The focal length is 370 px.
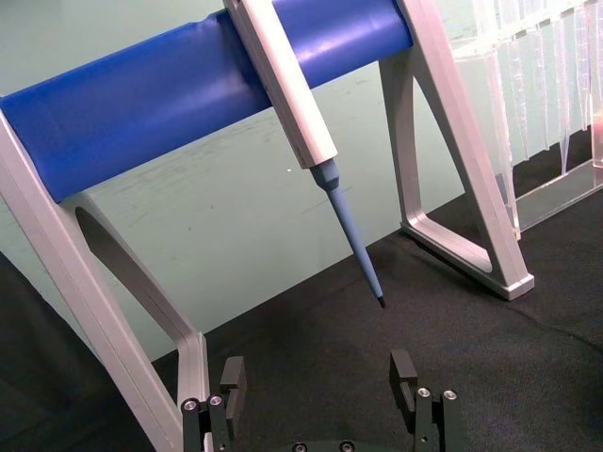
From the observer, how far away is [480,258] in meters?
0.334

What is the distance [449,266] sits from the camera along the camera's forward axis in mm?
361

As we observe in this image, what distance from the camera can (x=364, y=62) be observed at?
261 mm

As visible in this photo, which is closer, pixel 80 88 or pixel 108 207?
pixel 80 88

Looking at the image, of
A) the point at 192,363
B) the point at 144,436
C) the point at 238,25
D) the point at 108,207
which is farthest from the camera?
the point at 108,207

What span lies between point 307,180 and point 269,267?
19.0cm

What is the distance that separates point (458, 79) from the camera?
262mm

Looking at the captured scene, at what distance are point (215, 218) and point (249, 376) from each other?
39.4 centimetres

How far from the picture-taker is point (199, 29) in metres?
0.235

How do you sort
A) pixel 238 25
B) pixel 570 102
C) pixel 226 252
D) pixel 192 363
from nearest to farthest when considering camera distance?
pixel 238 25 → pixel 192 363 → pixel 570 102 → pixel 226 252

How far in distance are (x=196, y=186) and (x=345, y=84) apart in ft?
1.097

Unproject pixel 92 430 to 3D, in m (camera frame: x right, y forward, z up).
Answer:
(-0.198, 0.346, -0.198)

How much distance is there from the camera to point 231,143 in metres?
0.656

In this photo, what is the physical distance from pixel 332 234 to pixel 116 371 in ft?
1.868

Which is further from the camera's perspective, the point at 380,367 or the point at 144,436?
the point at 144,436

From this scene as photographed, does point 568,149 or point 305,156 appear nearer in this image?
point 305,156

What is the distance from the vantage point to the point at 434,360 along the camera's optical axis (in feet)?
0.905

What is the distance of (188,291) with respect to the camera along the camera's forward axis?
0.706m

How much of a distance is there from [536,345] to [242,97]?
0.862ft

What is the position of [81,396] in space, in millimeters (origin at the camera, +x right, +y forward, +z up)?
(-369, 612, -294)

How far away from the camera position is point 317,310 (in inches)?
14.93

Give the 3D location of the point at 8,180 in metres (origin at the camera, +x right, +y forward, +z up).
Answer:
(-0.176, 0.220, 0.024)

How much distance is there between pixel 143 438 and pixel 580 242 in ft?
1.374
